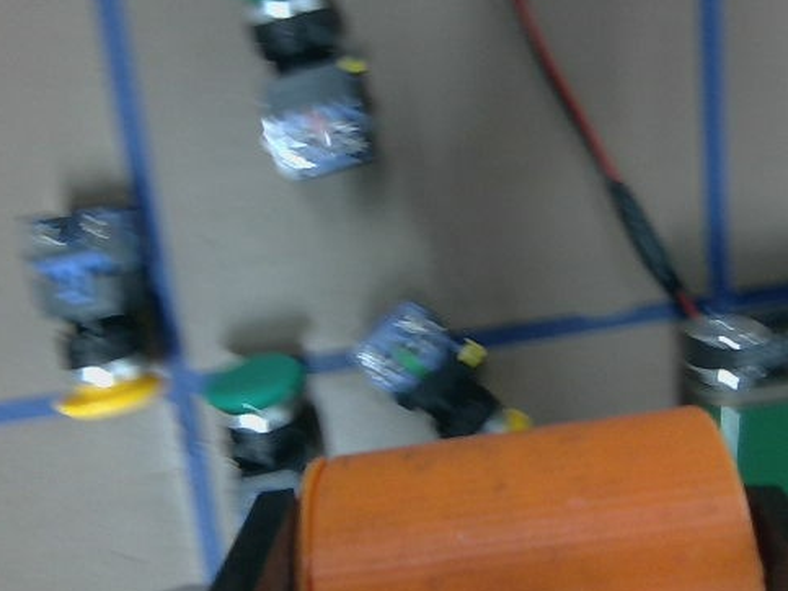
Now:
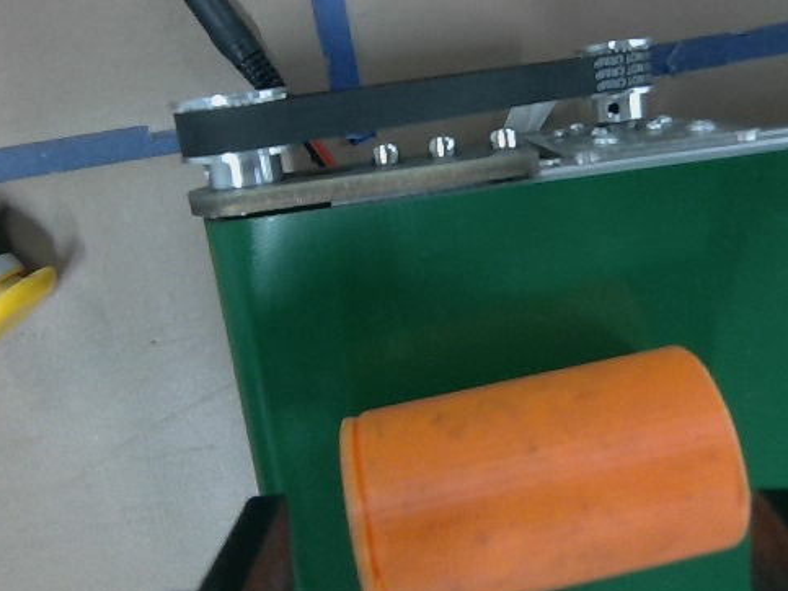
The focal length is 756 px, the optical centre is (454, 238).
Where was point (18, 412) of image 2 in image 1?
hidden
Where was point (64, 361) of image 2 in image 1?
hidden
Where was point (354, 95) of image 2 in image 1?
out of view
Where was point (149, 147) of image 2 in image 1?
[583, 328]
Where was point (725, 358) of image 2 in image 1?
out of view
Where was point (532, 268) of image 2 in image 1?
out of view
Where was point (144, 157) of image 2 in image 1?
[578, 334]
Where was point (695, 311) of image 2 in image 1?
out of view
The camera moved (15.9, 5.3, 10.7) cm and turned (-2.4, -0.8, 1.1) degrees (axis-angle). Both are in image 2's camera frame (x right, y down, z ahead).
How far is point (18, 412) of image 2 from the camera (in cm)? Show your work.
In image 1: hidden, so can't triangulate
Depth ≈ 25.2 cm
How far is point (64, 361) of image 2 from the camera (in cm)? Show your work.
In image 1: hidden, so can't triangulate
Depth ≈ 25.0 cm
